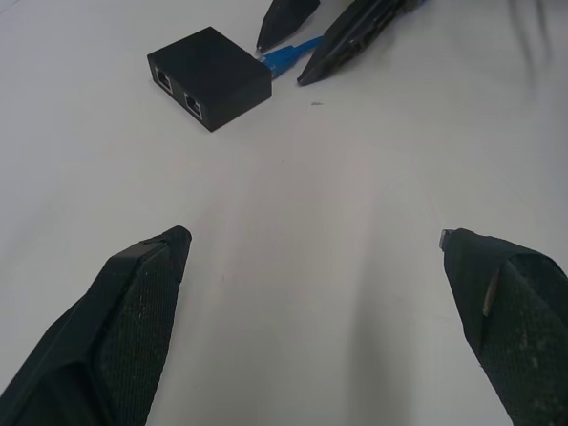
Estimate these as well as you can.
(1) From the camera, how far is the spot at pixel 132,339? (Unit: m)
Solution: 0.068 metres.
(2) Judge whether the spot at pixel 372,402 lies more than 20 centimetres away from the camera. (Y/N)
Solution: N.
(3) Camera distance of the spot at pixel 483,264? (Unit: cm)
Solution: 7.9 centimetres.
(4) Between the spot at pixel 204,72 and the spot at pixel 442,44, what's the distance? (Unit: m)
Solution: 0.155 metres.
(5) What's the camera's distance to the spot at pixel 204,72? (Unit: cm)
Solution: 20.3 centimetres.
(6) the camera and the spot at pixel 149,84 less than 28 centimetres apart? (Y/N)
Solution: Y.
